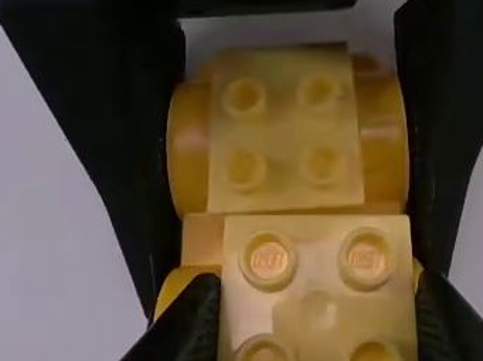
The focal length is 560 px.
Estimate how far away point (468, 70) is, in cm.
10.4
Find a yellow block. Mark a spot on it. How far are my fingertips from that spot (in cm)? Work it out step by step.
Where the fingertips would meet: at (321, 303), depth: about 9.5 cm
Yellow block: at (317, 337), depth: about 8.5 cm
Forward = object depth - fingertip depth = 8.5 - 9.5 = -1.0 cm
Right of the fingertips: about -0.1 cm
Down from the fingertips: about 0.2 cm
Straight-line distance = sqrt(forward^2 + right^2 + down^2) = sqrt((-1.0)^2 + (-0.1)^2 + 0.2^2) = 1.0 cm
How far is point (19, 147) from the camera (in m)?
0.160
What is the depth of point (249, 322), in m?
0.086
